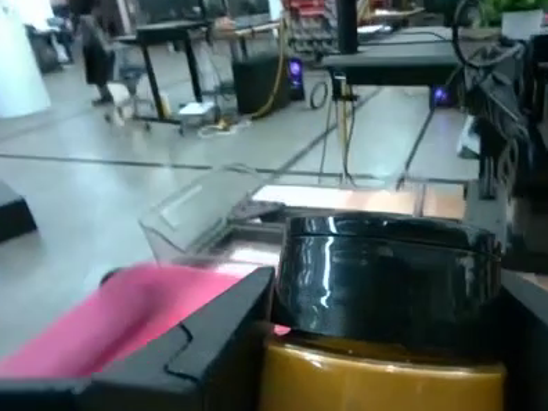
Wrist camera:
Which object, the black lid at (382, 273) or pixel (87, 165), has more distance to the camera?
=> pixel (87, 165)
What is the depth value of pixel (96, 223) (m)? Just the number.
=> 2.82
the depth at pixel (457, 292) (m)? Just the number.
=> 0.07
Assess if pixel (309, 82) is at a larger distance from the camera than pixel (523, 302). Reply YES or NO.
=> YES
10 m: is pixel (119, 64) farther than that from the camera? Reply YES or NO.
=> NO
Pixel (485, 289) — depth (m)? Just the number.
=> 0.08
